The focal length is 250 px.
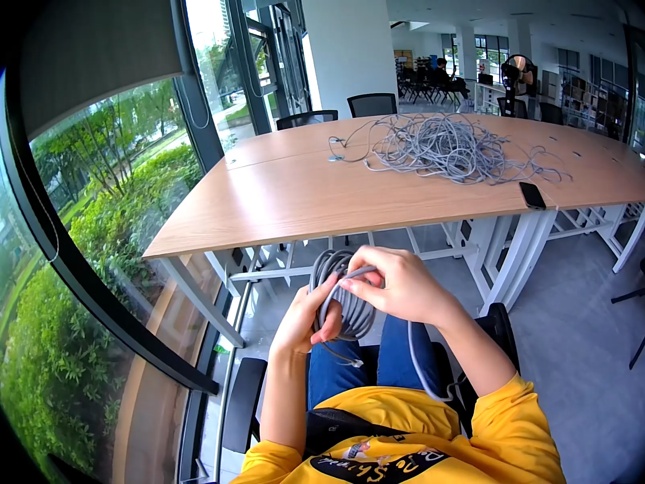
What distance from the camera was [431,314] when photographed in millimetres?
225

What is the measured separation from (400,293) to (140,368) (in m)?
1.35

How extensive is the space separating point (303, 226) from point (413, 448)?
56.3 centimetres

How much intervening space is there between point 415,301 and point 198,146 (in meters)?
1.57

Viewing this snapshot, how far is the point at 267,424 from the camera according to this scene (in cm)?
27.7

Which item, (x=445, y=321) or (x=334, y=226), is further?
(x=334, y=226)

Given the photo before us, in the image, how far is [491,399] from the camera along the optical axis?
215mm

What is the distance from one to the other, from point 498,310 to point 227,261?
115.0 centimetres

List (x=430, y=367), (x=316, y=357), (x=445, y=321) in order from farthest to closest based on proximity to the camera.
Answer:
(x=316, y=357), (x=430, y=367), (x=445, y=321)

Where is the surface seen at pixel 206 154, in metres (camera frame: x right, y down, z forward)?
(-0.735, -0.541, 1.364)

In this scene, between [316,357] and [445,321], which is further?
[316,357]

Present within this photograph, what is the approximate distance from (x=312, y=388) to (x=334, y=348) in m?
0.12

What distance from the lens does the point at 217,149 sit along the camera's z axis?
1356 millimetres

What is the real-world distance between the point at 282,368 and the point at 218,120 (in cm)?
815.7

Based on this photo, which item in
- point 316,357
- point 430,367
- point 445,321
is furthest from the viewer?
point 316,357

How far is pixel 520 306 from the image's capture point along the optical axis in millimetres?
1024

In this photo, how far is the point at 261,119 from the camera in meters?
2.36

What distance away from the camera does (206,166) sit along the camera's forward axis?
1413mm

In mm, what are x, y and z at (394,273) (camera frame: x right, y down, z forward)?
(70, 31, 235)

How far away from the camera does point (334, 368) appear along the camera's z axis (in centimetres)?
56.1

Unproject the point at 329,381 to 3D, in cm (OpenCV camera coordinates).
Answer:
(1.2, 33.6, 53.4)

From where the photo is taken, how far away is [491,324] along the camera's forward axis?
0.49m
